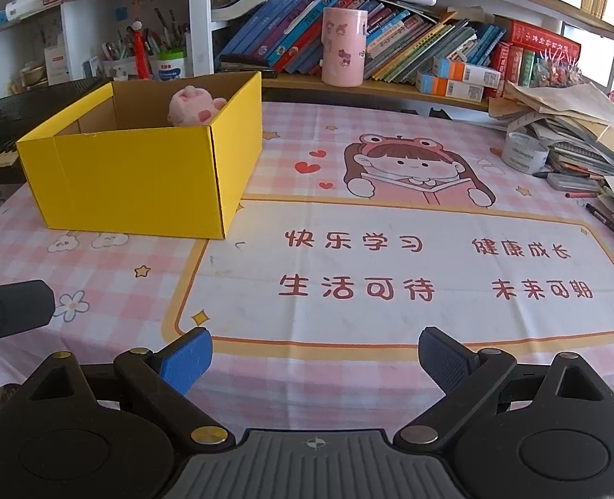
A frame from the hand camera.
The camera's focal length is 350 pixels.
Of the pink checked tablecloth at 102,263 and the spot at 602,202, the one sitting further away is the spot at 602,202.
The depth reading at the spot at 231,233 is 35.3 centimeters.
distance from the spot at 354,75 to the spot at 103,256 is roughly 56.9 centimeters
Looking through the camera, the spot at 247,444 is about 5.4 centimeters away.
